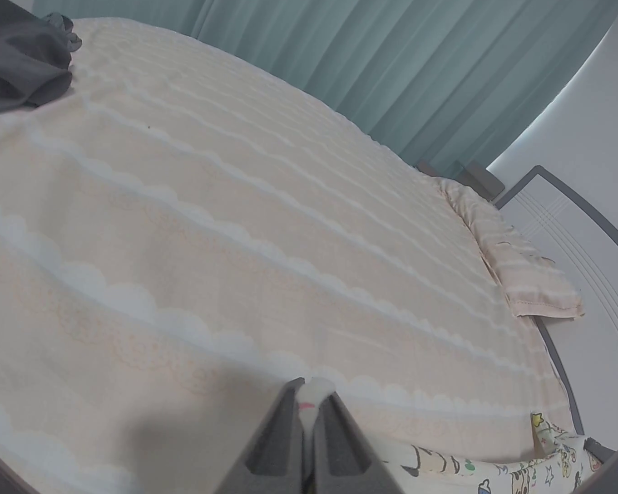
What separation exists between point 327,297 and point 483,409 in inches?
8.36

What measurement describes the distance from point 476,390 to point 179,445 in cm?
26.9

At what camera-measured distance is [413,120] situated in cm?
110.5

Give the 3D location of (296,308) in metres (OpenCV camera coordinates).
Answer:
(-0.008, 0.039, 0.147)

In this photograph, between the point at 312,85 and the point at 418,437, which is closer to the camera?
the point at 418,437

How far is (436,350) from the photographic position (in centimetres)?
19.5

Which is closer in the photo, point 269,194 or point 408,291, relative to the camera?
point 269,194

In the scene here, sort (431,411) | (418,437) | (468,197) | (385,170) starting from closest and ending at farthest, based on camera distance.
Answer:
(418,437)
(431,411)
(385,170)
(468,197)

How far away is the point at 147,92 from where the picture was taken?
0.763 feet

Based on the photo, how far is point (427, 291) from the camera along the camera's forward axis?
0.263 meters

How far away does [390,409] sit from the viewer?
129 mm

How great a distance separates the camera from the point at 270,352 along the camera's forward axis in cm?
11.7

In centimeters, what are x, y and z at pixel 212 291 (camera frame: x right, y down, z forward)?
(-5.3, 2.4, 12.3)

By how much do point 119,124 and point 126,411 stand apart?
23.2 centimetres

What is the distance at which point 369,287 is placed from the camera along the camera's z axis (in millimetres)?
203

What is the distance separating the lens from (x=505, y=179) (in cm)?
101.9

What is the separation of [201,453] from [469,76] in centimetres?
155.0

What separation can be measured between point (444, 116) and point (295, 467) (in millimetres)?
1485

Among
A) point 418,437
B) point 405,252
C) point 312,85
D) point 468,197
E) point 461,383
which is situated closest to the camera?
point 418,437

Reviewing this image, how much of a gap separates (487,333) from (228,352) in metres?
0.369

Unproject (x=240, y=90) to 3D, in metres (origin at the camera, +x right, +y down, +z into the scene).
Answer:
(-0.137, -0.319, 0.419)

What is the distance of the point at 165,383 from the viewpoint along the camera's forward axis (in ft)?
0.264

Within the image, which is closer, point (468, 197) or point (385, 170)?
point (385, 170)
